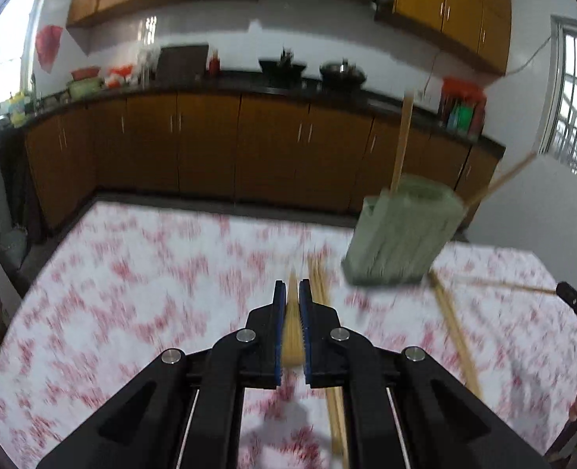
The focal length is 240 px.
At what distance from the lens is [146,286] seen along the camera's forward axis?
0.867 ft

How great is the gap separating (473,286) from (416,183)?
9.88 inches

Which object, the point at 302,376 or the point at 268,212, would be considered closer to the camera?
the point at 302,376

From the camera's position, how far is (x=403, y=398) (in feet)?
0.180

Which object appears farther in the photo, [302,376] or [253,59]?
[253,59]

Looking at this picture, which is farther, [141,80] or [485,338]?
[141,80]

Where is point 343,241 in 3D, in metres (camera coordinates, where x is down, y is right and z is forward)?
(0.013, 0.093, 0.402)

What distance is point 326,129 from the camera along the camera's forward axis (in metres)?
1.284

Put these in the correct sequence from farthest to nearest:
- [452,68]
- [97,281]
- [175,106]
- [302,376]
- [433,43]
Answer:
[452,68]
[433,43]
[175,106]
[97,281]
[302,376]

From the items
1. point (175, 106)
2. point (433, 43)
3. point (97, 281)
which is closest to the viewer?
point (97, 281)

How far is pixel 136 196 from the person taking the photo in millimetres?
1510

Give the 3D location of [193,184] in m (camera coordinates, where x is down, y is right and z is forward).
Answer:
(-0.322, -0.618, 1.478)

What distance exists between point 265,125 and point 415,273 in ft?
3.934

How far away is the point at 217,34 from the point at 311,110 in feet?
3.471

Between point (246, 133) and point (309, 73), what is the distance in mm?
783

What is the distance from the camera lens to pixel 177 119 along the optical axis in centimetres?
120.6

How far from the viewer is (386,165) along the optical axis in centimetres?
141.4

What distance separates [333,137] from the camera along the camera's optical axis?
130.7 cm

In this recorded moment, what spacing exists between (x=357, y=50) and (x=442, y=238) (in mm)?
1824

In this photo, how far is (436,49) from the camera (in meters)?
1.297

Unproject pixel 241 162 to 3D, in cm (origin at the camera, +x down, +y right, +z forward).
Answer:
(-42.8, -28.6, 139.8)

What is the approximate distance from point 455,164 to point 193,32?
220.0cm

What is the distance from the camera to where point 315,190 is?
152.5cm
